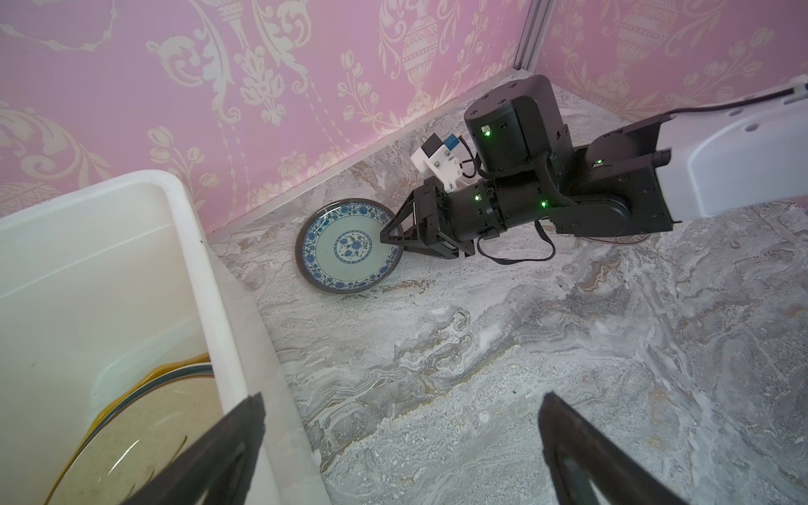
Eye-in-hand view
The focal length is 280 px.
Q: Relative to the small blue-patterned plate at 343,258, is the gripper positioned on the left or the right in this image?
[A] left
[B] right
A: [B] right
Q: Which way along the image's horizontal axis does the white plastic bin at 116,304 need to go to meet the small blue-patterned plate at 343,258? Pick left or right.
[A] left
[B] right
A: [B] right
